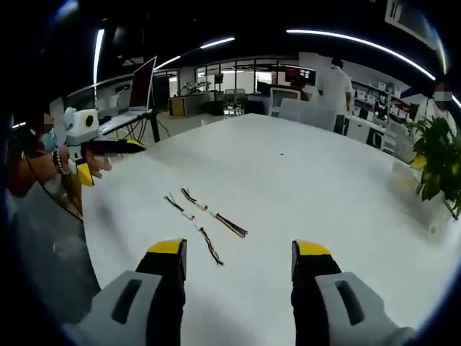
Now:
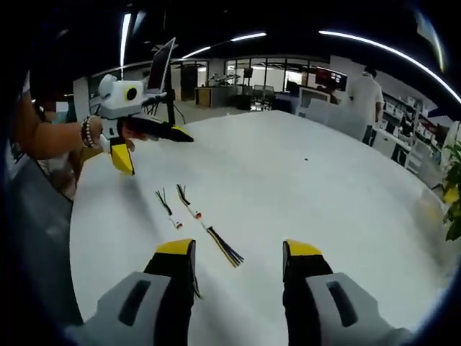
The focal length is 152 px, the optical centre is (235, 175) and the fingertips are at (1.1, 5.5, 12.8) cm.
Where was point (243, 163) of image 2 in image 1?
[230, 165]
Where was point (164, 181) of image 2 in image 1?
[167, 187]
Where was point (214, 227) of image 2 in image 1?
[219, 213]
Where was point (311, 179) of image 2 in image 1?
[290, 170]
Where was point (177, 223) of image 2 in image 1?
[190, 215]
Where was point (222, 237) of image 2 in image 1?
[227, 219]
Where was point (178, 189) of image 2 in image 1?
[183, 192]
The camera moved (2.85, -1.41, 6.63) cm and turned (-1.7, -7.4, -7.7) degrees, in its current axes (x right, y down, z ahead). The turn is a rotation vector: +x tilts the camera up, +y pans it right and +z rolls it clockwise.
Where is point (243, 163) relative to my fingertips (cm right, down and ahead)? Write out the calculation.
Match in image 1: (230, 165)
Lens distortion: small
With the camera's turn undone = (230, 165) rotated by (1.7, 7.4, 7.7) degrees = (251, 161)
Shift in x = 251 − 243 = 8 px, too small to triangulate
Depth by eye ≈ 36.2 cm
Right of the camera ≈ 2.0 cm
Down from the camera ≈ -2.7 cm
From the fingertips = (right, down, depth) − fingertips = (2.0, -2.7, 36.2) − (1.1, 5.5, 12.8) = (0.9, -8.2, 23.4) cm
Between the fingers? no
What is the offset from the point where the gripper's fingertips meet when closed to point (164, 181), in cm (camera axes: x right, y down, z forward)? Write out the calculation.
Match in image 1: (167, 187)
Lens distortion: small
With the camera's turn undone = (167, 187) rotated by (1.7, 7.4, 7.7) degrees = (189, 175)
Shift in x = 189 − 164 = 25 px
Pixels from centre = 189 − 235 = -46 px
Depth = (focal length × move right − pixels from centre × move ahead) / shift = (152 × 2.85 − (-46) × 6.63) / 25 = (433.2 − (-304.98)) / 25 = 738.18 / 25 = 29.5 cm
Right of the camera ≈ -14.9 cm
Down from the camera ≈ 1.3 cm
From the fingertips = (right, down, depth) − fingertips = (-14.9, 1.3, 29.5) − (1.1, 5.5, 12.8) = (-16.0, -4.2, 16.7) cm
Between the fingers? no
